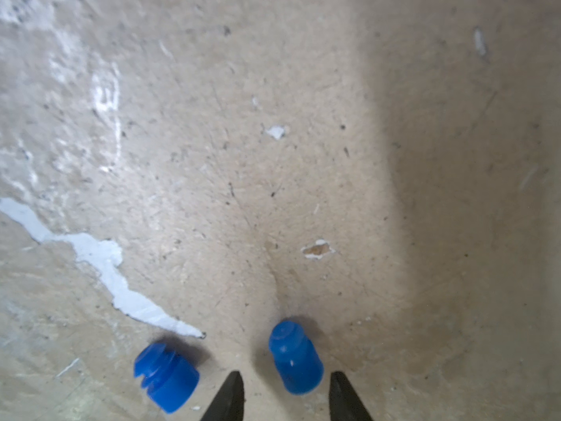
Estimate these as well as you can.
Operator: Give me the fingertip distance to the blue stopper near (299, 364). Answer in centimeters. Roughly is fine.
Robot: 1
